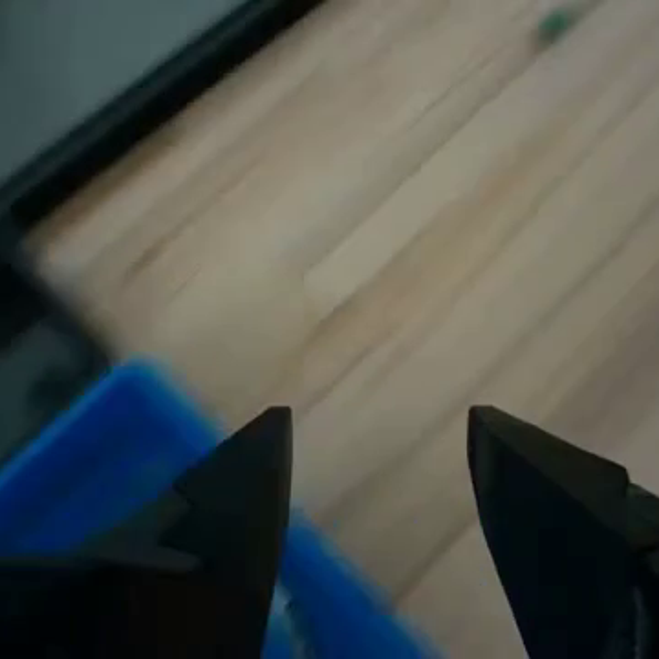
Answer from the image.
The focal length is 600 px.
1. Based on the hand-eye camera, up or down to aim at the blue basket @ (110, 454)?
down
2. The gripper must shift which way to line up with the blue basket, left or right?
left
3. How far is the blue basket beyond where the jaws currently end, along the gripper axis?
approx. 3.0 inches
